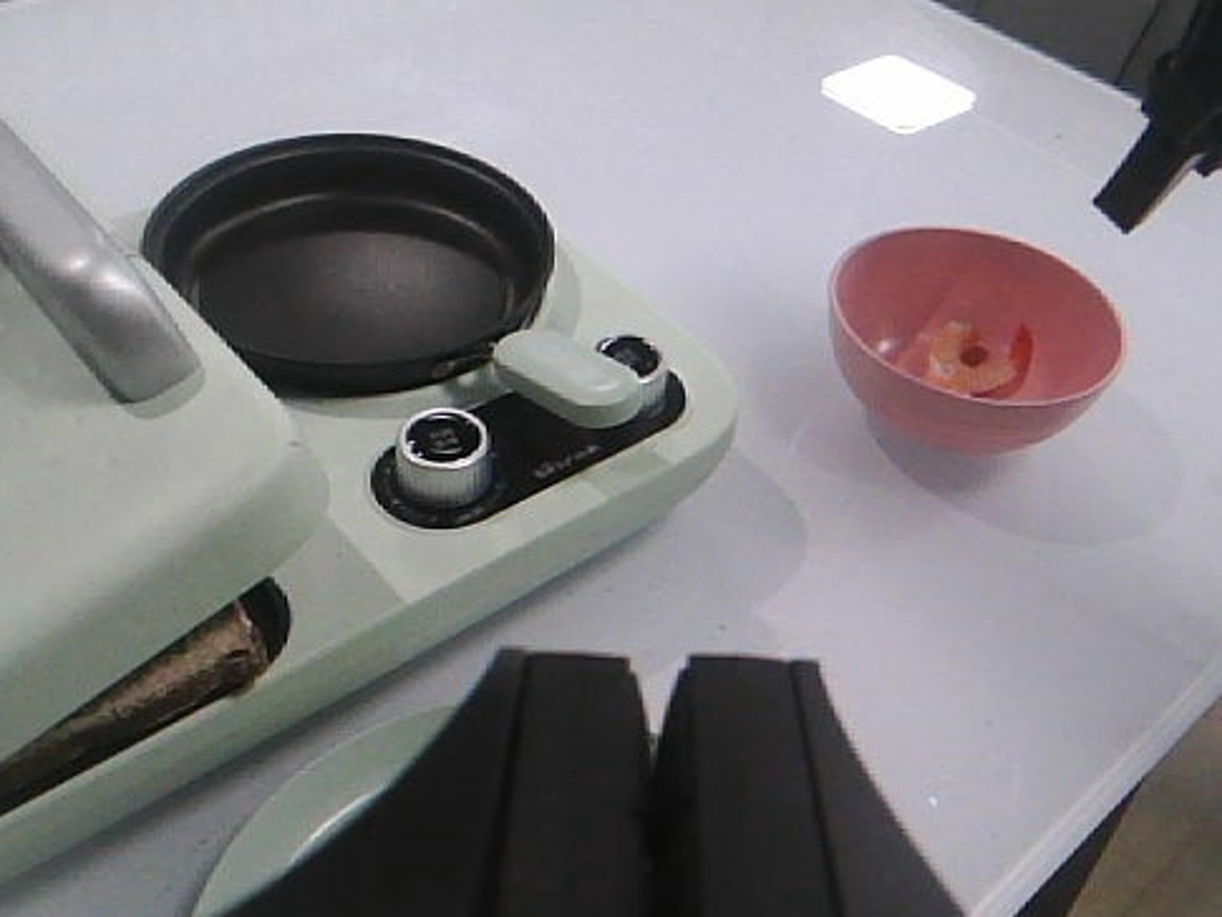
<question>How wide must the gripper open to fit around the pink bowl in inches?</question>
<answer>5.4</answer>
